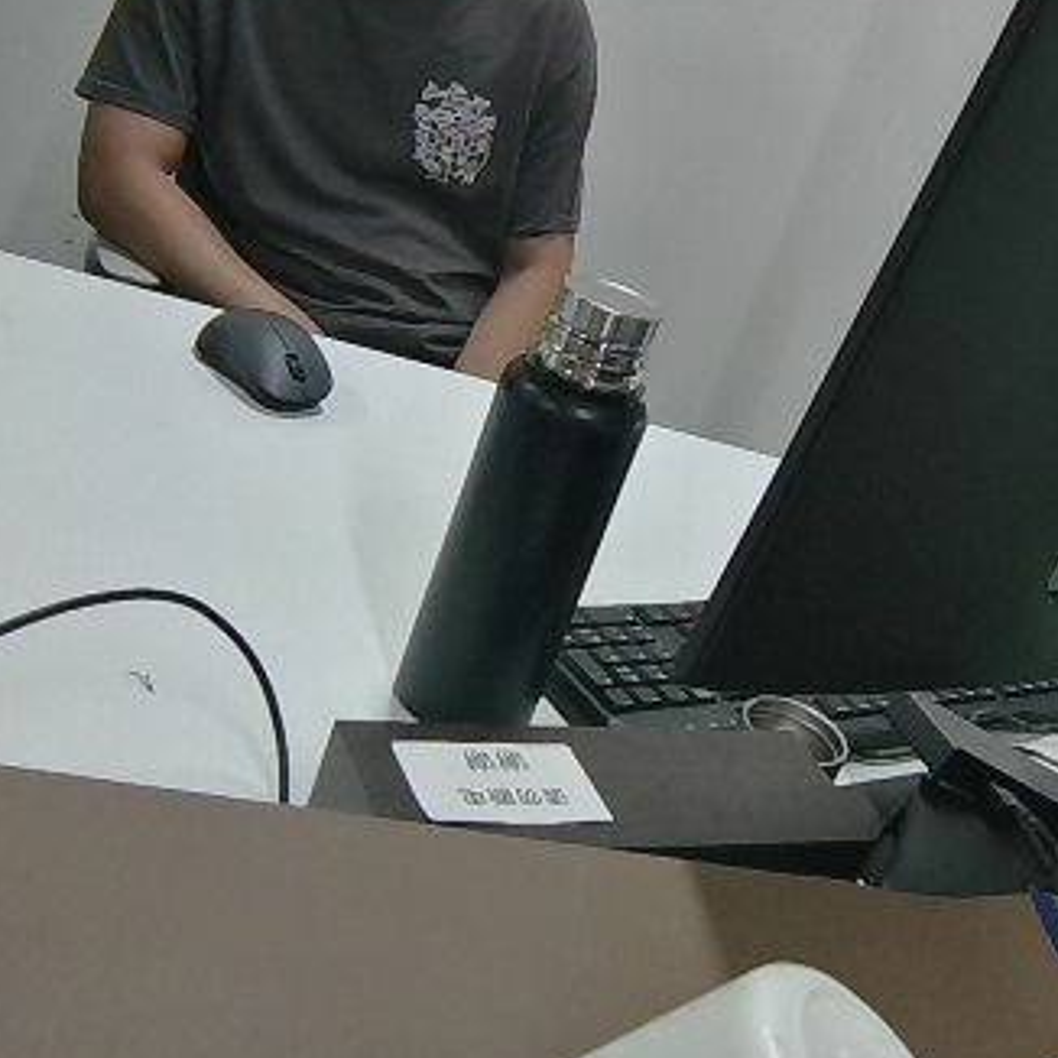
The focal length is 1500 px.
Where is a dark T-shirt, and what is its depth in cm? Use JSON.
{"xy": [381, 111], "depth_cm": 149.0}
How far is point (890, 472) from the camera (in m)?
0.556
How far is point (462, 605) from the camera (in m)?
0.700
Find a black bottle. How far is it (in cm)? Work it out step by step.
Position in the image: (563, 430)
Edges: (464, 482), (601, 531)
Size in pixels = sqrt((601 - 464)**2 + (531 - 482)**2) = 145 px
Actual size ~ 6.7 cm
Depth = focal length * actual size / size in pixels = 1500 * 6.7 / 145 = 69.3 cm
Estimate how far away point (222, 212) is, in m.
1.494
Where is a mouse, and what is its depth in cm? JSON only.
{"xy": [267, 355], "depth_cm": 98.3}
